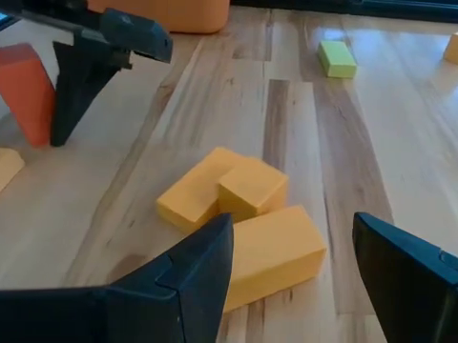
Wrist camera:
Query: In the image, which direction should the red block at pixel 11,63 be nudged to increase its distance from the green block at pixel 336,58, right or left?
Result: left
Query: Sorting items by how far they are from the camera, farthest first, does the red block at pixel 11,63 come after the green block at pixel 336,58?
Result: yes
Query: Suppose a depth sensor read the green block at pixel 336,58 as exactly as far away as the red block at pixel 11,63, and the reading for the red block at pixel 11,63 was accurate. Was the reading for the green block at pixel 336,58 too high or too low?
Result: too low
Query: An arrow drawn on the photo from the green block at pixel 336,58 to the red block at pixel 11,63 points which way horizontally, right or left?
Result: left
